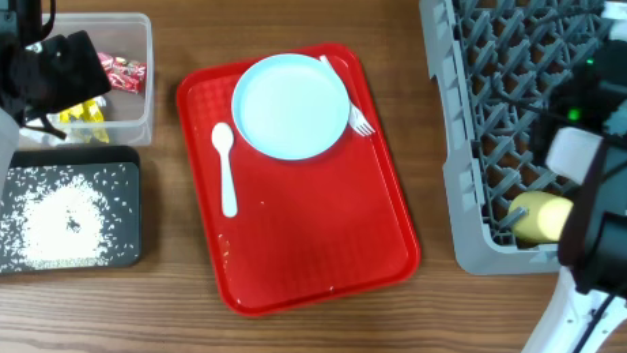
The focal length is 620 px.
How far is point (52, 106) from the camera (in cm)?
63.0
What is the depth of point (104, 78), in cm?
65.2
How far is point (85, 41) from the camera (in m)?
0.650
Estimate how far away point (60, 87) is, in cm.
62.7
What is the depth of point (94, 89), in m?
0.652
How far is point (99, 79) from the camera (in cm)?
65.2
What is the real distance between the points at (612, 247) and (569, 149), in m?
0.205
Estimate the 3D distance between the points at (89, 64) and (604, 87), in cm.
57.6
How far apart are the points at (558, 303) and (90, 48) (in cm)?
54.0
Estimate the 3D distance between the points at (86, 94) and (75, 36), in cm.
6.8
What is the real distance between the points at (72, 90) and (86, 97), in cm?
1.5
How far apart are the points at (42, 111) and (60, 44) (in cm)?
6.9
